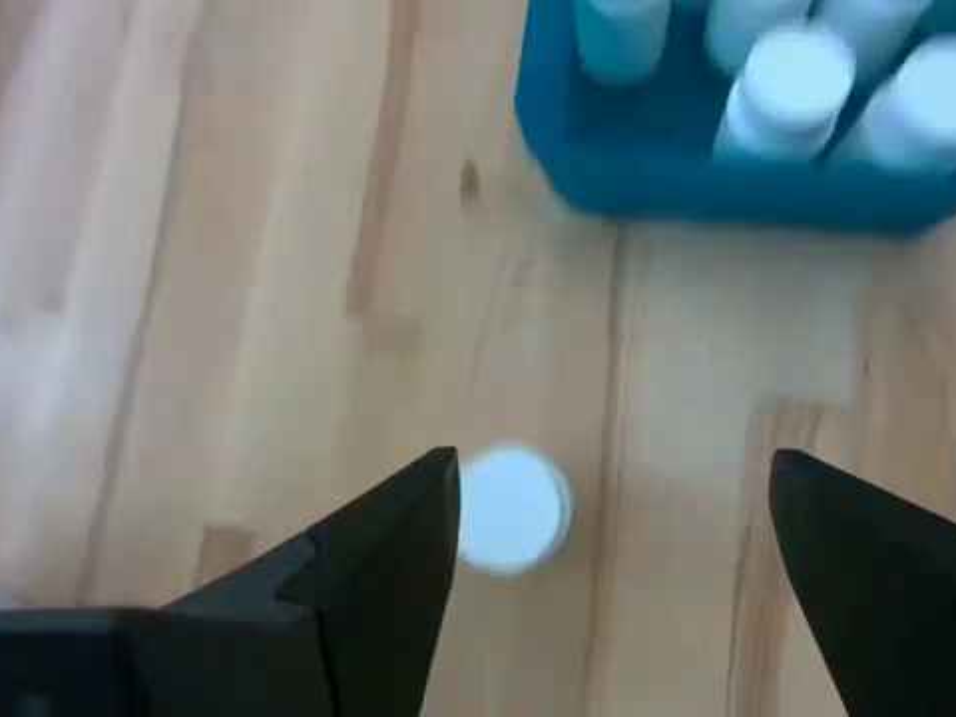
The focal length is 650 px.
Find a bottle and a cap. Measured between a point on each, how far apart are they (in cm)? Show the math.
Bottle: at (789, 90), depth: about 21.3 cm
Cap: at (516, 490), depth: about 19.9 cm
Gap in the image plane: about 15.8 cm
Depth gap = 21.3 - 19.9 = 1.4 cm
Total distance = sqrt(gap in the image plane^2 + depth gap^2) = sqrt(15.8^2 + 1.4^2) = 15.9 cm
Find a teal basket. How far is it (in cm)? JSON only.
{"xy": [596, 118], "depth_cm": 29.5}
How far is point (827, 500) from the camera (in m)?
0.087
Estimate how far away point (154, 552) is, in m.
0.271
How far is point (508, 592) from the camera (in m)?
0.260
